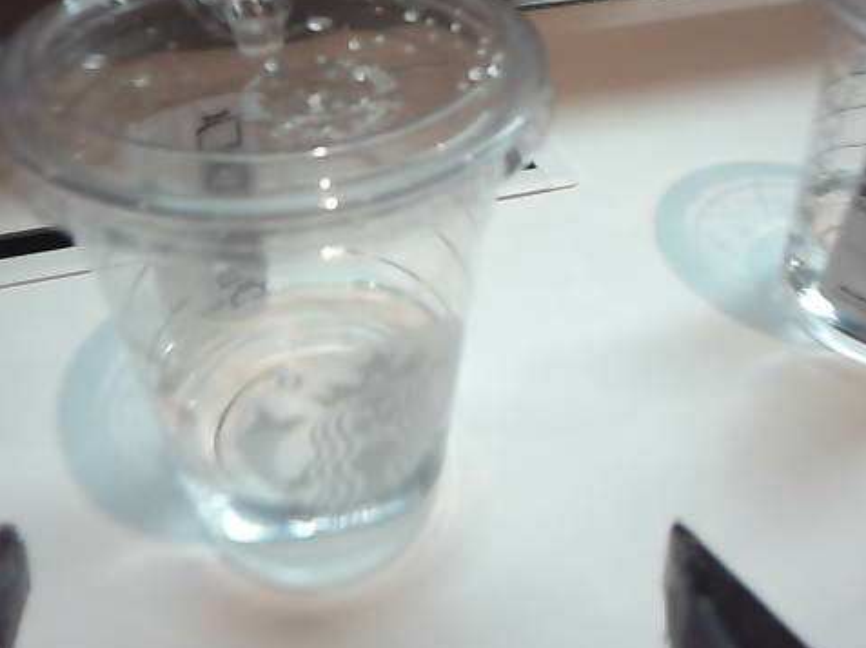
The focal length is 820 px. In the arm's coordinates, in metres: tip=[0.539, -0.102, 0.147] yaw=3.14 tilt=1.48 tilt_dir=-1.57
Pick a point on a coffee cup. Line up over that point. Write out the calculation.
Coffee cup: pixel (278, 313)
Going straight down, the gripper lands: below the picture
Error right in the picture ≈ -0.041 m
Error up in the picture ≈ 0.155 m
Picture right, in the arm's axes = (cos(yaw), sin(yaw)) = (cos(3.14), sin(3.14)) = (-1.000, 0.002)
Picture up, in the arm's axes = (-sin(yaw), cos(yaw)) = (-0.002, -1.000)
Move = error right × picture right + error up × picture up = -0.041 × (-1.000, 0.002) + 0.155 × (-0.002, -1.000) = (0.041, -0.155) m
New position = tip + move = (0.539, -0.102) + (0.041, -0.155) = (0.580, -0.257) m
Length of the move = √(0.041² + (-0.155)²) = 0.160 m
Lined up already (within 0.02 m)? 0.160 ≥ 0.02, so no
